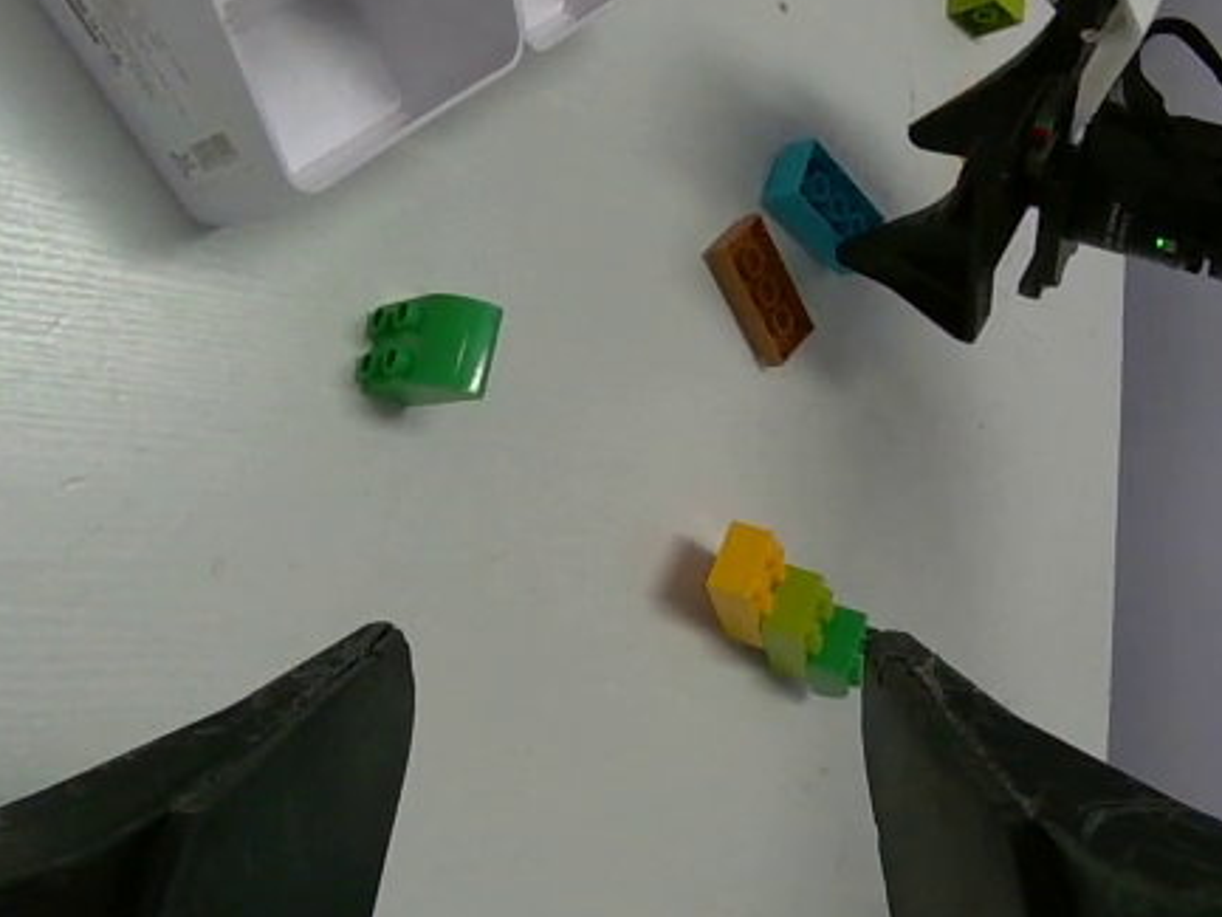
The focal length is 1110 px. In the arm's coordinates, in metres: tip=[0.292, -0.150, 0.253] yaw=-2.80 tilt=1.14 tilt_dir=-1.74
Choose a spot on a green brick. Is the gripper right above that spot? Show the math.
Green brick: pixel (433, 342)
Where the gripper would land: (51, 603)
Gap right in the image ≈ 0.101 m
Gap up in the image ≈ 0.083 m
Image right, in the arm's axes = (cos(yaw), sin(yaw)) = (cos(-2.80), sin(-2.80)) = (-0.942, -0.335)
Image up, in the arm's axes = (-sin(yaw), cos(yaw)) = (0.335, -0.942)
Move = gap right * image right + gap up * image up = 0.101 * (-0.942, -0.335) + 0.083 * (0.335, -0.942) = (-0.067, -0.112) m
New position = tip + move = (0.292, -0.150) + (-0.067, -0.112) = (0.225, -0.262) m
Distance to move = sqrt((-0.067)^2 + (-0.112)^2) = 0.131 m
Lined up (within 0.02 m)? 0.131 >= 0.02, so no
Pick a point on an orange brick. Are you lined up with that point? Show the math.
Orange brick: pixel (746, 266)
Where the gripper would land: (51, 603)
Gap right in the image ≈ 0.276 m
Gap up in the image ≈ 0.145 m
Image right, in the arm's axes = (cos(yaw), sin(yaw)) = (cos(-2.80), sin(-2.80)) = (-0.942, -0.335)
Image up, in the arm's axes = (-sin(yaw), cos(yaw)) = (0.335, -0.942)
Move = gap right * image right + gap up * image up = 0.276 * (-0.942, -0.335) + 0.145 * (0.335, -0.942) = (-0.211, -0.229) m
New position = tip + move = (0.292, -0.150) + (-0.211, -0.229) = (0.081, -0.379) m
Distance to move = sqrt((-0.211)^2 + (-0.229)^2) = 0.311 m
Lined up (within 0.02 m)? 0.311 >= 0.02, so no
